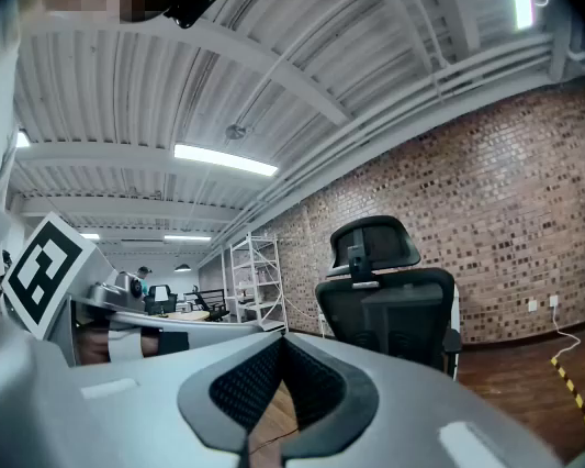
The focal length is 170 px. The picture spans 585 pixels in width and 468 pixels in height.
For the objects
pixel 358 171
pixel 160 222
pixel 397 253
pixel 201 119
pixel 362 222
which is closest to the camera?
pixel 397 253

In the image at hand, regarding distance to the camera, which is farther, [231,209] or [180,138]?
[231,209]

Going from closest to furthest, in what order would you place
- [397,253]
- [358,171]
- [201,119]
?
1. [397,253]
2. [201,119]
3. [358,171]

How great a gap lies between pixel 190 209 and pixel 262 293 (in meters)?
2.64

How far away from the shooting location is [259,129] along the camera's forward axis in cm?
205.9

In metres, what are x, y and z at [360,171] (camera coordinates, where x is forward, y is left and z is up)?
(2.166, -0.937, 0.864)

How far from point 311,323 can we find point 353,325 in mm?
2323

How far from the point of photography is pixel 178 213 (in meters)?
3.30

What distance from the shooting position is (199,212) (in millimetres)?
3633

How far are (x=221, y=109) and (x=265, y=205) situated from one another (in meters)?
2.03

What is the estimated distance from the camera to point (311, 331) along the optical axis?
8.500ft

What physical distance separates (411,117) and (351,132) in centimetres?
79.5

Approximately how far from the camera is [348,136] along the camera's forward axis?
195.2 centimetres

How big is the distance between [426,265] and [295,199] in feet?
7.60

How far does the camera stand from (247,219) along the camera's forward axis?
157.54 inches

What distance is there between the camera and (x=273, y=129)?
2.10m

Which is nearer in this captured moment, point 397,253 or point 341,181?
point 397,253

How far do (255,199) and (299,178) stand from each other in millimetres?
1003

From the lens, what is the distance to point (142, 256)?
13.551 ft

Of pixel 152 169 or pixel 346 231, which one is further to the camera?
pixel 152 169

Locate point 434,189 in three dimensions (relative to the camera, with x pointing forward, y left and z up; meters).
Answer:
(1.474, -1.519, 0.505)

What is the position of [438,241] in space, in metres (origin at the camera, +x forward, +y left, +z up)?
(1.418, -1.518, -0.044)

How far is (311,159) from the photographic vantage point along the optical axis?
2.42m
